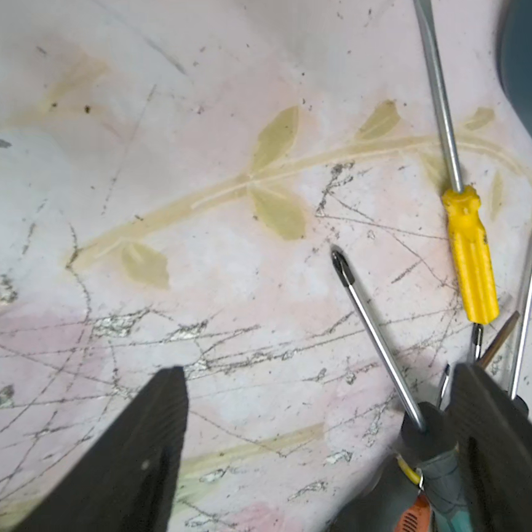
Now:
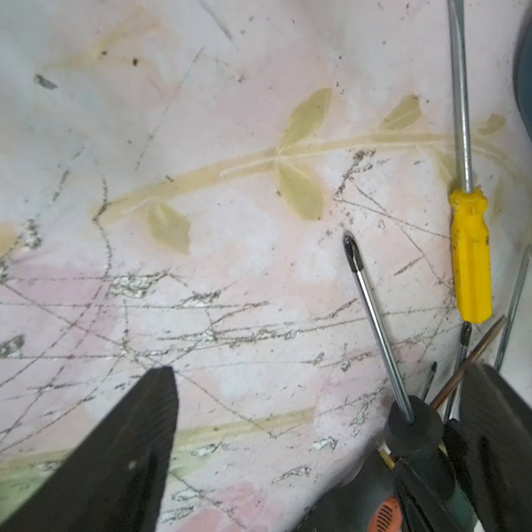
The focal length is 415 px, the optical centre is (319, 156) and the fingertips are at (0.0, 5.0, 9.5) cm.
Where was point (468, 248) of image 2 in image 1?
[466, 248]
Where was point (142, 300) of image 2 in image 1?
[127, 338]
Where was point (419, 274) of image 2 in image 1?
[418, 279]
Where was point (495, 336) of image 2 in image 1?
[510, 331]
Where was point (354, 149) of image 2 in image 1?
[331, 164]
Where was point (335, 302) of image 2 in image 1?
[331, 317]
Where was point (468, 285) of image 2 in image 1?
[470, 286]
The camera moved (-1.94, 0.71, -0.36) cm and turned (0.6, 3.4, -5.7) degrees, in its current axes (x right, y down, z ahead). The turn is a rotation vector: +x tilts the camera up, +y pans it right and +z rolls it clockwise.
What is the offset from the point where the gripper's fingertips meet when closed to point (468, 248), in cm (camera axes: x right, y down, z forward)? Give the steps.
Same point in image 1: (466, 248)
Lens distortion: small
Corrected for the turn = (466, 248) rotated by (-0.6, -3.4, 5.7) degrees = (429, 264)
Parallax in x = 429 - 468 = -39 px
Pixels from centre = 429 - 319 = 110 px
Depth = (focal length * move right - pixels from centre * move ahead) / parallax = (415 * (-1.94) - 110 * (-0.36)) / (-39) = (-805.1 - (-39.6)) / (-39) = -765.5 / (-39) = 19.6 cm
Right of the camera ~ 7.1 cm
Down from the camera ~ 4.1 cm
From the fingertips = (right, down, depth) - fingertips = (7.1, 4.1, 19.6) - (0.0, 5.0, 9.5) = (7.1, -0.9, 10.1) cm
Between the fingers? no
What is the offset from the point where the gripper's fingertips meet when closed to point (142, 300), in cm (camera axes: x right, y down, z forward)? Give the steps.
Same point in image 1: (127, 338)
Lens distortion: small
Corrected for the turn = (127, 338) rotated by (-0.6, -3.4, 5.7) degrees = (77, 327)
Parallax in x = 77 - 142 = -65 px
Pixels from centre = 77 - 319 = -242 px
Depth = (focal length * move right - pixels from centre * move ahead) / parallax = (415 * (-1.94) - (-242) * (-0.36)) / (-65) = (-805.1 - 87.12) / (-65) = -892.22 / (-65) = 13.7 cm
Right of the camera ~ -5.8 cm
Down from the camera ~ 4.5 cm
From the fingertips = (right, down, depth) - fingertips = (-5.8, 4.5, 13.7) - (0.0, 5.0, 9.5) = (-5.8, -0.5, 4.2) cm
Between the fingers? no
